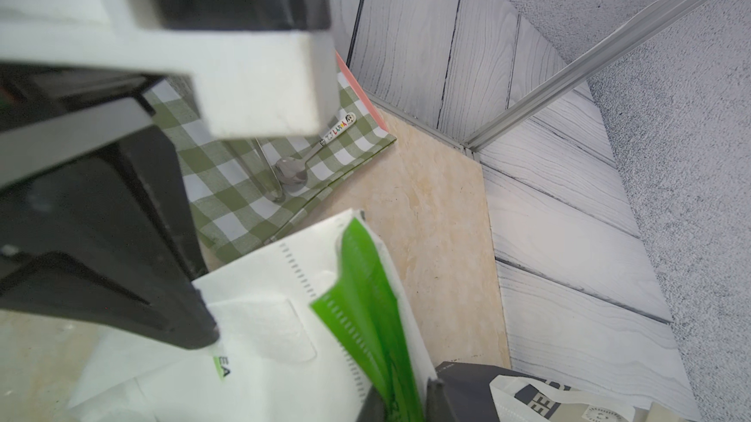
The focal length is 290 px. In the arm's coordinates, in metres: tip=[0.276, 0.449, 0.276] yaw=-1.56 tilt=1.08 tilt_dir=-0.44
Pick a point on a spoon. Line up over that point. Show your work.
Spoon: pixel (293, 174)
Where the gripper would land: (409, 389)
Gap right in the picture ≈ 0.003 m
Gap up in the picture ≈ 0.205 m
Picture right, in the arm's axes = (cos(yaw), sin(yaw)) = (cos(-1.56), sin(-1.56)) = (0.011, -1.000)
Picture up, in the arm's axes = (-sin(yaw), cos(yaw)) = (1.000, 0.011)
Move = gap right · picture right + gap up · picture up = 0.003 · (0.011, -1.000) + 0.205 · (1.000, 0.011) = (0.205, -0.001) m
New position = tip + move = (0.276, 0.449) + (0.205, -0.001) = (0.481, 0.448) m
Length of the move = √(0.205² + (-0.001)²) = 0.205 m
Already lined up (within 0.02 m)? 0.205 ≥ 0.02, so no
